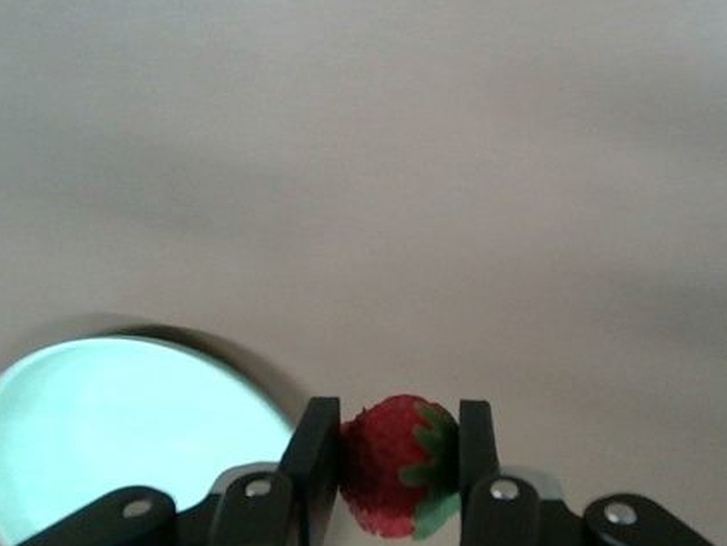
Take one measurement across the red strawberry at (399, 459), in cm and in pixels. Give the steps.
True span: about 3.1 cm
Edge pixels: (399, 395), (399, 538)
Apparent span = 538 - 395 = 143 px
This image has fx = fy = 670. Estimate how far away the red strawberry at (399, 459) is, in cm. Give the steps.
Distance from the camera = focal length * true span / apparent span = 670 * 3.1 / 143 = 14.5 cm
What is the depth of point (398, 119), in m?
0.316
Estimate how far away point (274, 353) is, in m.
0.360
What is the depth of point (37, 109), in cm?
33.1
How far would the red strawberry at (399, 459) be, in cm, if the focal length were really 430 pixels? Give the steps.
Distance from the camera = focal length * true span / apparent span = 430 * 3.1 / 143 = 9.3 cm
